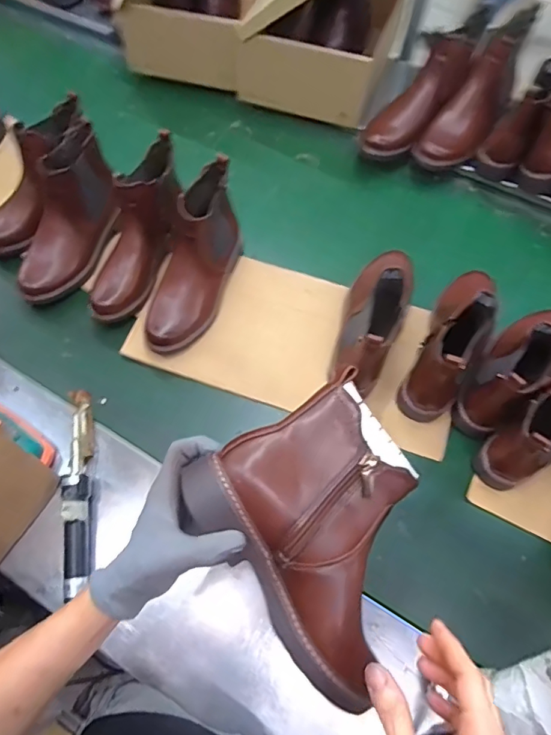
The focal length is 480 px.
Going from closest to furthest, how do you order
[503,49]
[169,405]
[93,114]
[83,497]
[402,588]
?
[83,497] → [402,588] → [169,405] → [503,49] → [93,114]

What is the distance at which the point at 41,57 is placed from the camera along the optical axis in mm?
1415

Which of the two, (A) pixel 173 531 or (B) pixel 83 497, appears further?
(B) pixel 83 497

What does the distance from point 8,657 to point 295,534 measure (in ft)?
0.782

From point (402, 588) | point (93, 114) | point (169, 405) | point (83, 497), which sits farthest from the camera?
point (93, 114)

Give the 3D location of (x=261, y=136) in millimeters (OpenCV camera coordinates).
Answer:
(-34, -480, 1023)

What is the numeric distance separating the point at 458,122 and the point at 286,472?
84.6 cm

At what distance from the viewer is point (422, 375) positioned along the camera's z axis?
67.4 centimetres

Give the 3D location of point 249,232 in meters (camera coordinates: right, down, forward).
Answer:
(-0.050, -0.245, 0.884)

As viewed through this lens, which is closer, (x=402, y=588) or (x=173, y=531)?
(x=173, y=531)

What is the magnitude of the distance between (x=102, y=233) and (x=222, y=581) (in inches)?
24.39

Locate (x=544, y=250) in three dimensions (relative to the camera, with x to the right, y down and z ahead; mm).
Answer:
(466, -201, 882)

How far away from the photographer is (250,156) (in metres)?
0.983

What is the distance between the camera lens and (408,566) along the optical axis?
690mm

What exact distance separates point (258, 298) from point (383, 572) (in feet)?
1.524

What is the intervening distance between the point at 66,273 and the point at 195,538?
63.9 cm

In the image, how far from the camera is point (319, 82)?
39.24 inches

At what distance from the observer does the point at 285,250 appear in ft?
2.910

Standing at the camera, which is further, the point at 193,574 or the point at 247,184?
the point at 247,184

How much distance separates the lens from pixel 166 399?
0.770 meters

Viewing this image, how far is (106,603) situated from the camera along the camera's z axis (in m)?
0.358

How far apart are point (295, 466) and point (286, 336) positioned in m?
0.429

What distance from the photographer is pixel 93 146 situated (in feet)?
2.609
